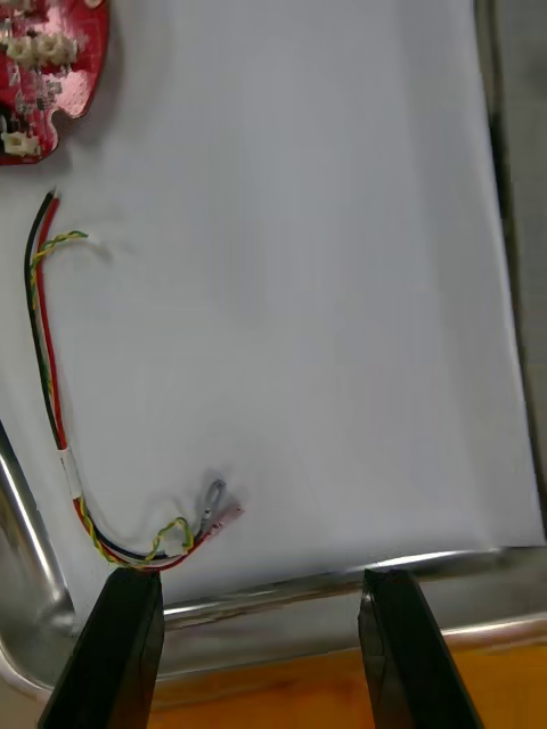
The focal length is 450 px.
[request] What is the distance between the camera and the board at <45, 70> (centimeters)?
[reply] Estimated at 14.1 cm.
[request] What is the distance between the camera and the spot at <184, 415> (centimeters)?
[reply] Estimated at 18.5 cm.
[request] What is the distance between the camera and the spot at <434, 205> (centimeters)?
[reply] Estimated at 16.2 cm.
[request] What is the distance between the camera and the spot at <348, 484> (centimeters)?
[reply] Estimated at 19.0 cm.
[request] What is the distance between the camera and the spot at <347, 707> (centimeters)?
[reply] Estimated at 20.8 cm.
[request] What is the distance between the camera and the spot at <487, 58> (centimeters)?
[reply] Estimated at 14.9 cm.
